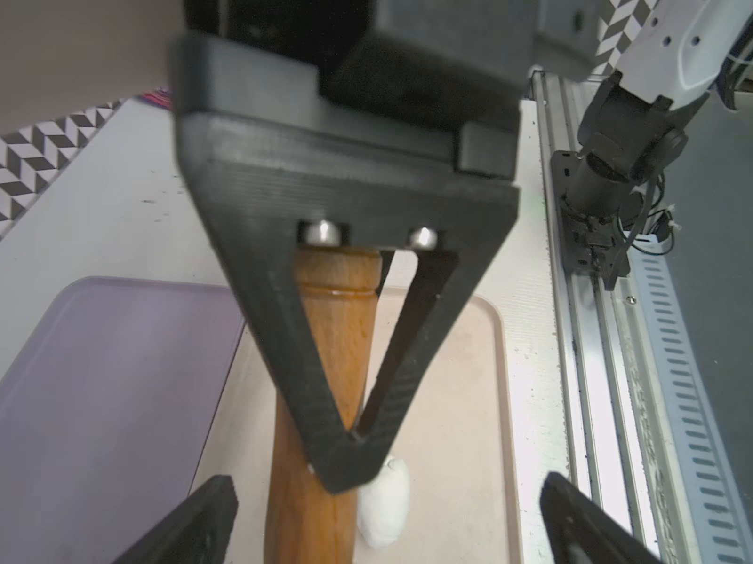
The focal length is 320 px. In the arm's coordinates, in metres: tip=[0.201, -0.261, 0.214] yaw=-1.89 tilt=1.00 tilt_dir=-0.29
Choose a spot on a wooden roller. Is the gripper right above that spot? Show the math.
Wooden roller: pixel (344, 353)
Where the gripper would land: (352, 466)
Error right in the image ≈ -0.001 m
Error up in the image ≈ 0.024 m
Image right, in the arm's axes = (cos(yaw), sin(yaw)) = (cos(-1.89), sin(-1.89)) = (-0.314, -0.949)
Image up, in the arm's axes = (-sin(yaw), cos(yaw)) = (0.949, -0.314)
Move = error right * image right + error up * image up = -0.001 * (-0.314, -0.949) + 0.024 * (0.949, -0.314) = (0.023, -0.007) m
Goal = tip + move = (0.201, -0.261) + (0.023, -0.007) = (0.224, -0.268) m
Length of the move = sqrt(0.023^2 + (-0.007)^2) = 0.024 m
Lined up (within 0.02 m)? 0.024 >= 0.02, so no
